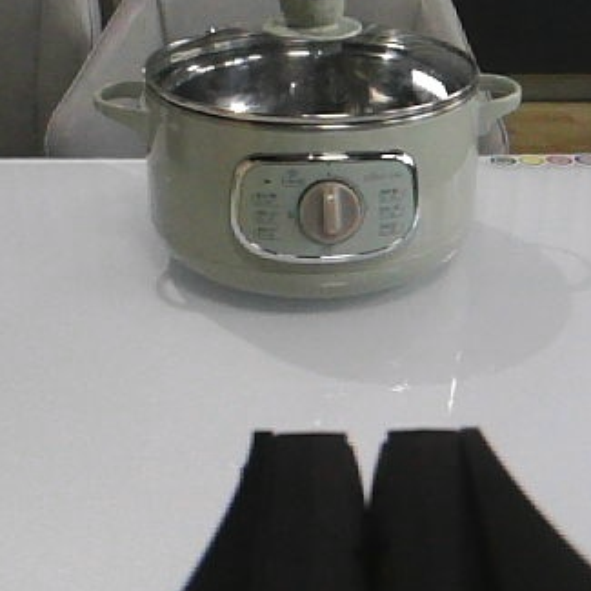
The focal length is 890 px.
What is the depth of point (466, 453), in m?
0.111
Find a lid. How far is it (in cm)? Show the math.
Position in the image: (382, 75)
Opposite edges: (146, 81), (477, 73)
Apparent size = √((477 − 146)² + (81 − 73)²) = 331 px
True size ≈ 23.2 cm
Distance from the camera = focal length × true size / apparent size = 890 × 23.2 / 331 = 62.4 cm
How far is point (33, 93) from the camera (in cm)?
144.1
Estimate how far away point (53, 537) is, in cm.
43.4
